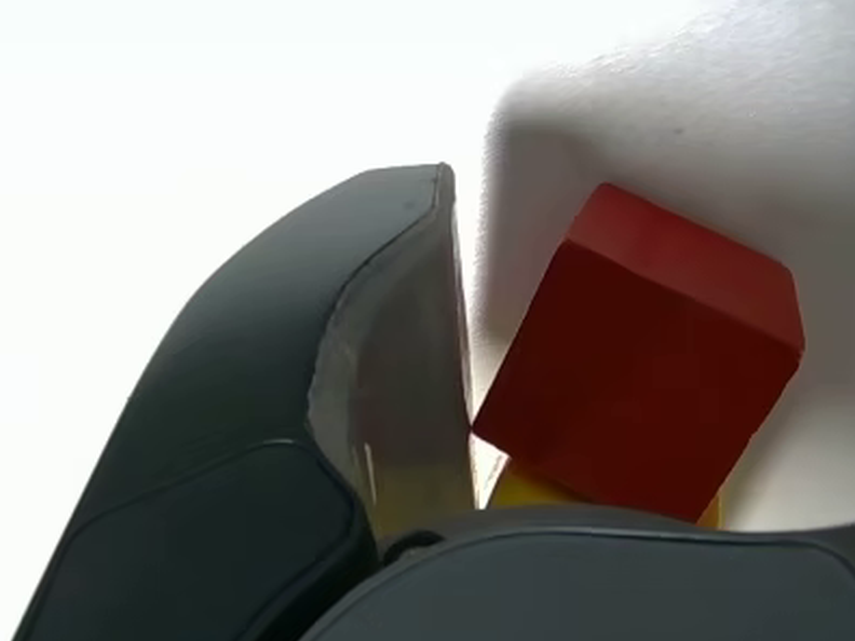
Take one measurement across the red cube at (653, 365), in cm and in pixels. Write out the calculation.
Real span ≈ 3.7 cm
Opposite edges: (532, 305), (762, 420)
Span in pixels = √((762 - 532)² + (420 - 305)²) = 257 px
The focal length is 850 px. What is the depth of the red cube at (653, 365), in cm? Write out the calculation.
Distance from the camera = focal length × real span / span in pixels = 850 × 3.7 / 257 = 12.2 cm
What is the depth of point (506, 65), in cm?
16.5
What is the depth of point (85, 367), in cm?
22.7
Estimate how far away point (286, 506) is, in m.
0.068
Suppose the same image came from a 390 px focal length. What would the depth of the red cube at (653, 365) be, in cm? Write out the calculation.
Distance from the camera = focal length × real span / span in pixels = 390 × 3.7 / 257 = 5.6 cm
